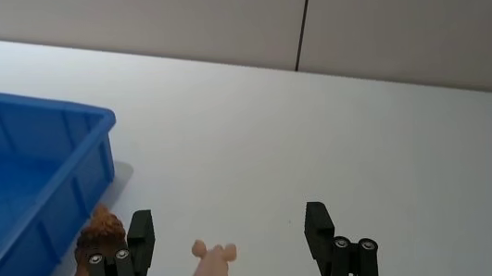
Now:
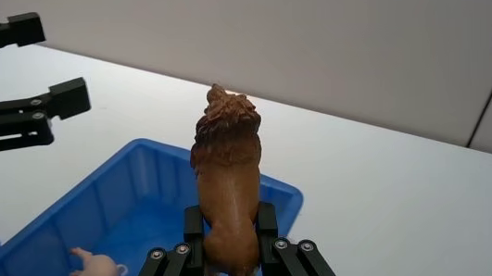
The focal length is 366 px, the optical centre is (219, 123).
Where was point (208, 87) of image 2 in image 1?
[60, 48]
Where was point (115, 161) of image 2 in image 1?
out of view
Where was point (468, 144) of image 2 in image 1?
[296, 68]
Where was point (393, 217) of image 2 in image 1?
[222, 133]
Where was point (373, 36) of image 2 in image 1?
out of view
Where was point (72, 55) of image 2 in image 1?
out of view
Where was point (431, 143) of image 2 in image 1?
[264, 71]
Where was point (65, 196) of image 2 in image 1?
out of view
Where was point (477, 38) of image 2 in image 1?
out of view
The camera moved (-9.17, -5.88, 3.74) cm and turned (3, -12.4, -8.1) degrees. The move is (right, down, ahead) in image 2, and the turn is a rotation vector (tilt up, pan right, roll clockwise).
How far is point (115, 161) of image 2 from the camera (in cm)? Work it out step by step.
Match in image 1: out of view, so can't triangulate
Depth ≈ 34.1 cm
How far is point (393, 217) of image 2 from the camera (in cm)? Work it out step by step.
Match in image 1: (222, 133)
Lens distortion: small
Without the rotation = (222, 133) rotated by (-3, 12.4, 8.1) degrees = (300, 159)
Shift in x = 300 - 393 = -93 px
Pixels from centre = 300 - 219 = 81 px
Depth = (focal length · move right - pixels from centre · move ahead) / shift = (366 · (-9.17) - 81 · 3.74) / (-93) = (-3356.22 - 302.94) / (-93) = -3659.16 / (-93) = 39.3 cm
